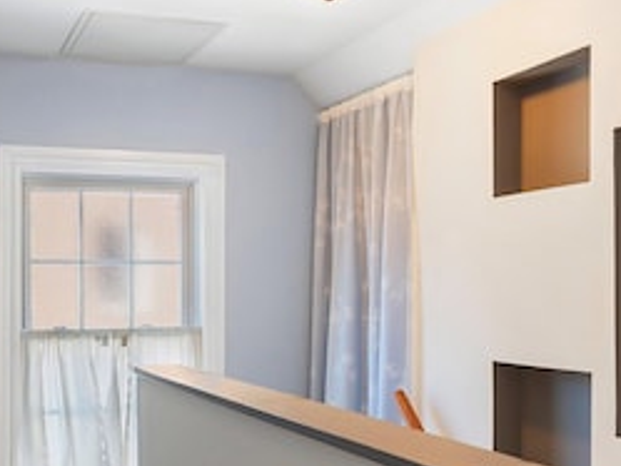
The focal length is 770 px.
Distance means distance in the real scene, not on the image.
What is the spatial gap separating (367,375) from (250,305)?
0.65 m

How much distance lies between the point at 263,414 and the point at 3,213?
2.12 m

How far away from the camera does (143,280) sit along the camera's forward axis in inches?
140

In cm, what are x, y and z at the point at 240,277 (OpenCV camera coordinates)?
(-34, 21, 367)

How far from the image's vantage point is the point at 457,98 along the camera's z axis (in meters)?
2.90

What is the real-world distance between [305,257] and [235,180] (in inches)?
20.0

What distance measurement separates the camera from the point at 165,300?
359 cm

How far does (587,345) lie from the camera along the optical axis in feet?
7.79

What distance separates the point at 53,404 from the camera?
3278mm

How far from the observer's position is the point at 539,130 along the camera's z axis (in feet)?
9.08

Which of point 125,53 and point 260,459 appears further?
point 125,53

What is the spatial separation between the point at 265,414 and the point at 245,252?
228 centimetres

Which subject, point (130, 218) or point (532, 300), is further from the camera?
point (130, 218)

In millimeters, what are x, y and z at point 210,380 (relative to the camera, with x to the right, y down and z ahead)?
(-254, 376, 1947)

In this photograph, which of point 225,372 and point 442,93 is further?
point 225,372

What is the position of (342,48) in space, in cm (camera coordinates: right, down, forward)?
(10, -77, 350)

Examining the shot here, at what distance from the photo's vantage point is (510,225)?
8.69 ft

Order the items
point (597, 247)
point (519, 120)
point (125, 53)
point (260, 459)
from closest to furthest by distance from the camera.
point (260, 459)
point (597, 247)
point (519, 120)
point (125, 53)

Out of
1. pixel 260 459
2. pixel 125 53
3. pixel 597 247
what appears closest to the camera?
pixel 260 459

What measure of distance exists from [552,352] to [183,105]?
1944 millimetres

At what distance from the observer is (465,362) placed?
2.78m

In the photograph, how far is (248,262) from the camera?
370 cm

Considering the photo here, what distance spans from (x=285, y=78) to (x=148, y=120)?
725mm
